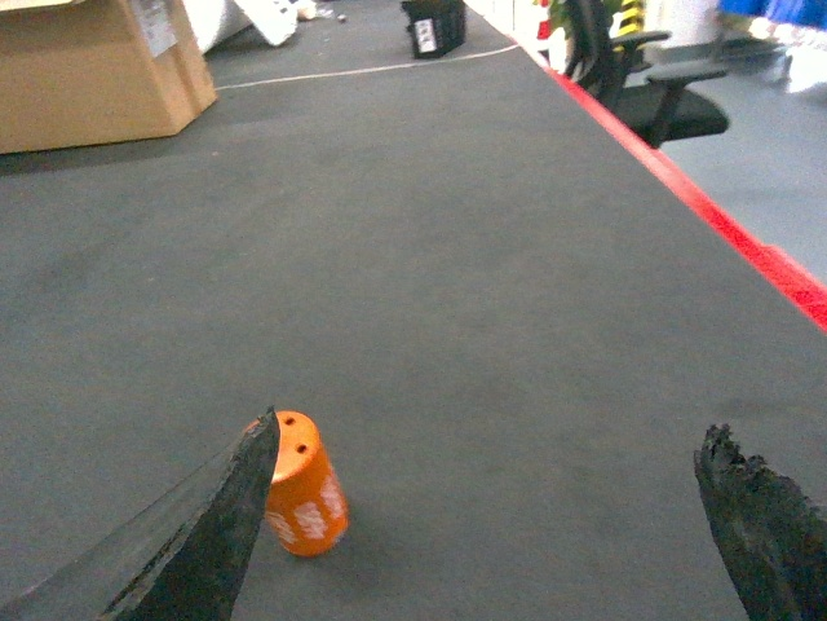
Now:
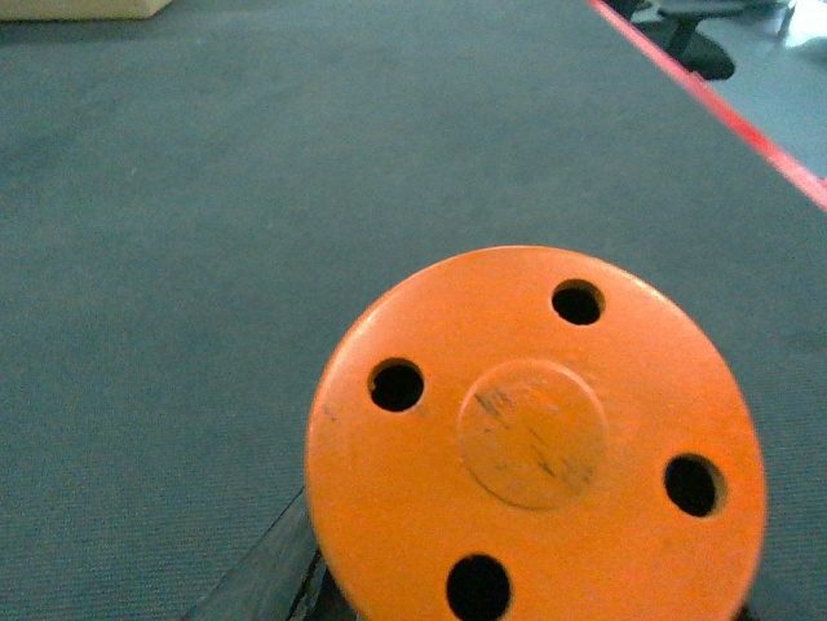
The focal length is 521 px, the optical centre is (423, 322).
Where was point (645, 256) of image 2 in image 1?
[593, 333]
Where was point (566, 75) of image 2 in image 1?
[538, 161]
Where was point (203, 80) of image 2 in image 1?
[216, 190]
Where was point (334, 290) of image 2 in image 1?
[312, 381]
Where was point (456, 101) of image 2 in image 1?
[436, 193]
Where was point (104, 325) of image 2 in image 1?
[116, 422]
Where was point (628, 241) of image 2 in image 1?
[579, 319]
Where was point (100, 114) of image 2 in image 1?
[127, 228]
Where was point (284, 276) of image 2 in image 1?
[271, 370]
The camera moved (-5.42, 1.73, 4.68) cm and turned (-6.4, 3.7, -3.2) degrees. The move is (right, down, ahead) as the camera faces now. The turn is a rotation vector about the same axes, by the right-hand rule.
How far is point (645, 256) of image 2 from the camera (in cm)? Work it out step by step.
Same point in image 1: (593, 333)
Lens distortion: small
Without the rotation = (593, 333) rotated by (6.4, -3.7, 3.2) degrees = (558, 283)
Parallax in x = 558 - 645 = -87 px
Pixels from centre = 558 - 423 = 135 px
Depth = (focal length * move right - pixels from centre * move ahead) / parallax = (521 * (-5.42) - 135 * 4.68) / (-87) = (-2823.82 - 631.8) / (-87) = -3455.62 / (-87) = 39.7 cm
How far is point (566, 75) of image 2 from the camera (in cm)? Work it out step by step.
Same point in image 1: (538, 161)
Lens distortion: small
Without the rotation = (538, 161) rotated by (6.4, -3.7, 3.2) degrees = (518, 103)
Parallax in x = 518 - 566 = -48 px
Pixels from centre = 518 - 423 = 95 px
Depth = (focal length * move right - pixels from centre * move ahead) / parallax = (521 * (-5.42) - 95 * 4.68) / (-48) = (-2823.82 - 444.6) / (-48) = -3268.42 / (-48) = 68.1 cm
